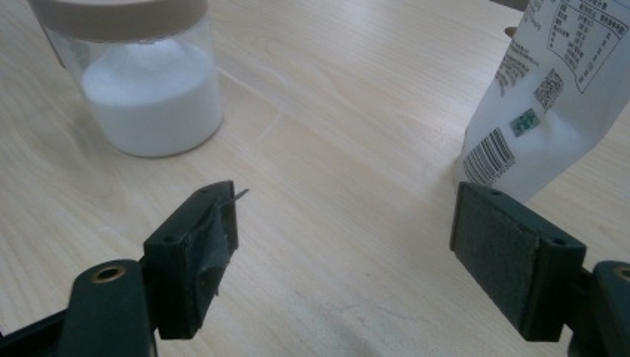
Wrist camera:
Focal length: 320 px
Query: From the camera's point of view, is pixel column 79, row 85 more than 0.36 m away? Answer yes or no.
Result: no
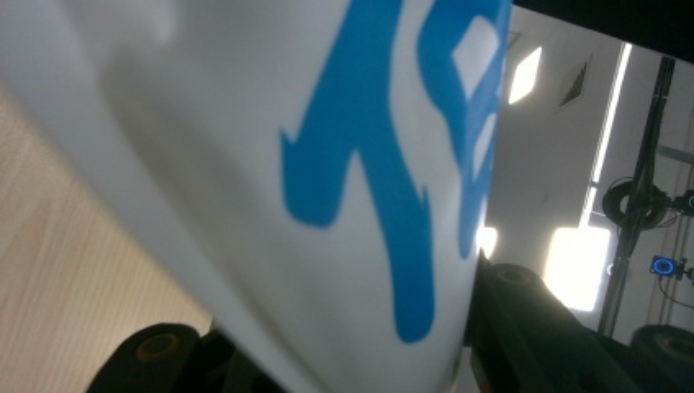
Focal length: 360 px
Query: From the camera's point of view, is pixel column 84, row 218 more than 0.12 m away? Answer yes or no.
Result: yes
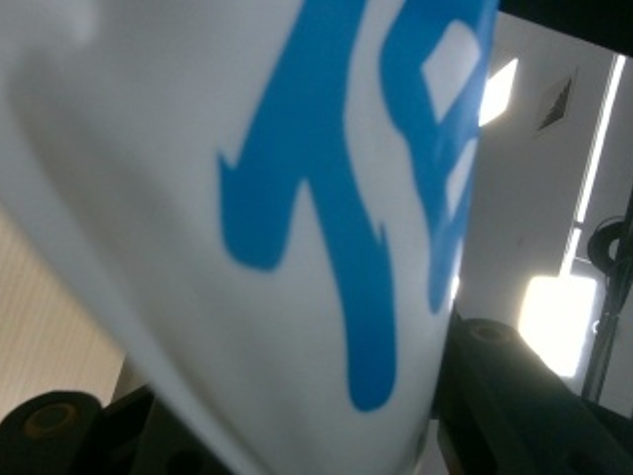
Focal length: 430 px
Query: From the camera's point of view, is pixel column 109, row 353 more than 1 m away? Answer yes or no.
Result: no
